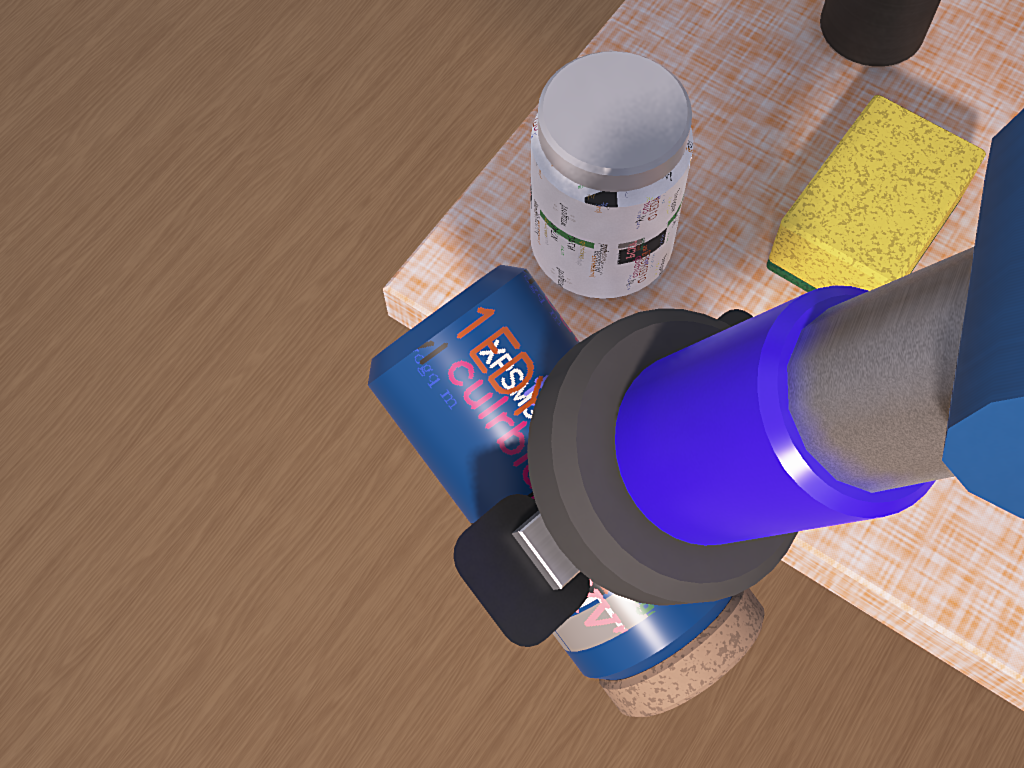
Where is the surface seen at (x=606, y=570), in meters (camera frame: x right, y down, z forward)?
(0.025, 0.049, 0.325)

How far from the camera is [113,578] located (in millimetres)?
1431

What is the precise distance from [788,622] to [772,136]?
2.965ft

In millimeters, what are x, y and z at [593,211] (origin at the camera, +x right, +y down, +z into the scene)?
(33, -70, 500)

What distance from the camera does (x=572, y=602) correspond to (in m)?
0.346

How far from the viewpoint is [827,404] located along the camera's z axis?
0.250 meters

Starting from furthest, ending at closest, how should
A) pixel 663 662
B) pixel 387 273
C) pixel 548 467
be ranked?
1. pixel 387 273
2. pixel 663 662
3. pixel 548 467

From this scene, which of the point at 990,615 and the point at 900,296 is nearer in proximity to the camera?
the point at 900,296

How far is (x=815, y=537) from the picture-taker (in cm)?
52.0

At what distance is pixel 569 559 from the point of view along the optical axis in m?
0.336

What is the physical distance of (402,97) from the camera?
172.2cm

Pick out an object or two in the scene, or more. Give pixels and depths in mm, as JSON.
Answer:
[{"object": "jar", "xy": [608, 172], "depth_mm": 480}]

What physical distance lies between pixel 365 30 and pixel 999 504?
5.478 ft

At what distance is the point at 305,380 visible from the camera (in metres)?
1.537

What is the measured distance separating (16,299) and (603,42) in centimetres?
117.8

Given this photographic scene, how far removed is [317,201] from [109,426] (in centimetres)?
40.1

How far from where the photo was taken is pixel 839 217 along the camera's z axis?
1.773ft

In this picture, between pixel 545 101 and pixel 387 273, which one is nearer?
pixel 545 101
